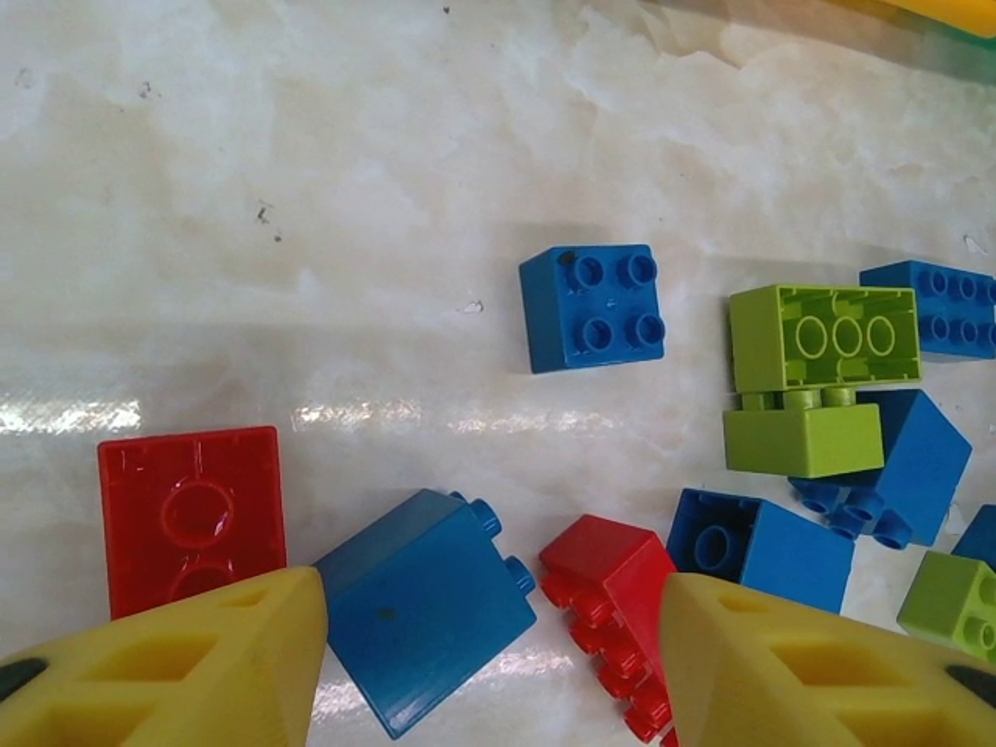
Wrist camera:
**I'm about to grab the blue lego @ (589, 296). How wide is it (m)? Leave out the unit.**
0.036

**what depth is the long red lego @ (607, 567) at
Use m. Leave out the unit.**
0.145

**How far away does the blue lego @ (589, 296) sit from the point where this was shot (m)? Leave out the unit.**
0.159

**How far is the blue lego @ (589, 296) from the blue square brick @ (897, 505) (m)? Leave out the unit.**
0.116

